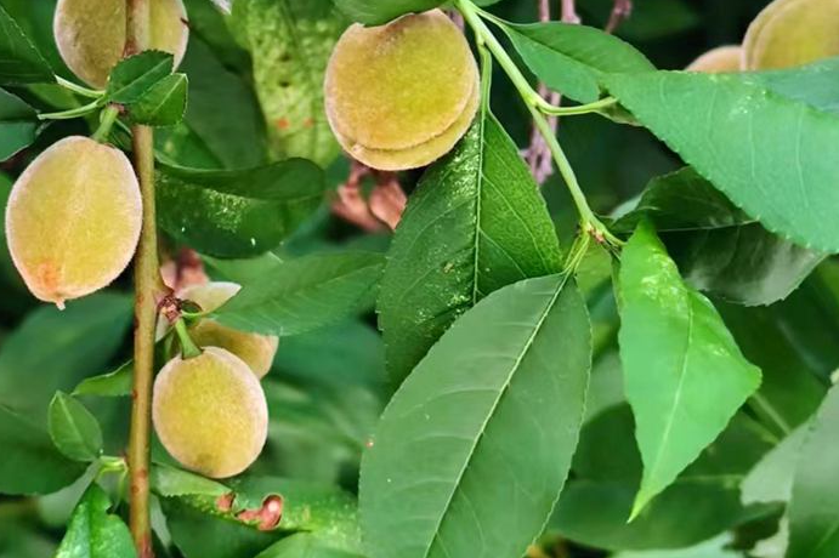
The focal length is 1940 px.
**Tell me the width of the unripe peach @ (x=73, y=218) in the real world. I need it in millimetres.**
26

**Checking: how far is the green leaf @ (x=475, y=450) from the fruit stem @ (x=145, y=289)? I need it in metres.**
0.074

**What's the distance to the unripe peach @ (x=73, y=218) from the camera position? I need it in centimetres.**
36.8

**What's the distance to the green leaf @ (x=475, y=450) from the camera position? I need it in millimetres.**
360

